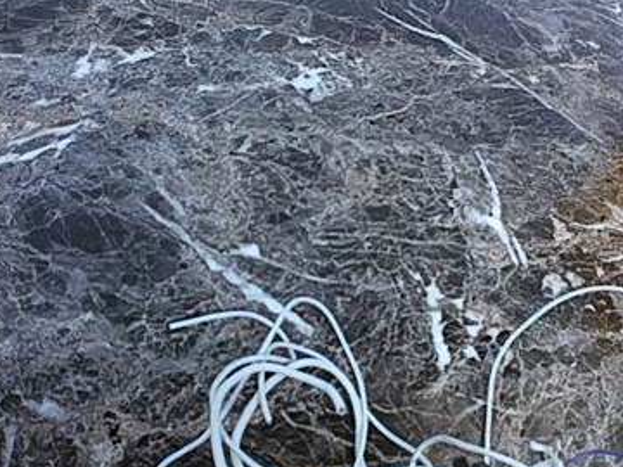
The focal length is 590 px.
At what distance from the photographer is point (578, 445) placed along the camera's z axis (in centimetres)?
22.2

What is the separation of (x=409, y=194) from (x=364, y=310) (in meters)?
0.069

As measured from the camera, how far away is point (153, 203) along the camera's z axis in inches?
9.34

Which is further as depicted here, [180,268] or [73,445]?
[180,268]

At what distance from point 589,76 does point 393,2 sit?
154mm

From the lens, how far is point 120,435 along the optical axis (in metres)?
0.183

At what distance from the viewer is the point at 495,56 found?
36.7 cm

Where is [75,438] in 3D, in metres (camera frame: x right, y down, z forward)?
(-0.077, 0.069, 0.178)

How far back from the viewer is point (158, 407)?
192mm

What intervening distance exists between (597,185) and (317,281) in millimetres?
189

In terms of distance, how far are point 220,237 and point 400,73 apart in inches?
6.14

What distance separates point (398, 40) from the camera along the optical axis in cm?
34.6

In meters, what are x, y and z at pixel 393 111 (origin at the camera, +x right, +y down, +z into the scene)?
(0.043, -0.064, 0.307)

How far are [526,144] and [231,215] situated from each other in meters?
0.179

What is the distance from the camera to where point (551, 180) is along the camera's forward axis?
309 mm

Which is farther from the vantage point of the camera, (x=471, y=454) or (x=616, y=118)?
(x=616, y=118)

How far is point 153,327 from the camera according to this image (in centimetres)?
20.8

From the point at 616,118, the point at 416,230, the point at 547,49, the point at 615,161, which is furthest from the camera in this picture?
the point at 547,49

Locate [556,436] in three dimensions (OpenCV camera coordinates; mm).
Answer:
(100, 85, 222)

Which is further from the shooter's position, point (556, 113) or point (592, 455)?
point (556, 113)

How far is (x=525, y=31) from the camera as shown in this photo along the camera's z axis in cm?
39.8

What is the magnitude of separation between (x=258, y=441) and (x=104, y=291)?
0.078 metres

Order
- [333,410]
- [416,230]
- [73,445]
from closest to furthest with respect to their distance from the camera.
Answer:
[73,445], [333,410], [416,230]
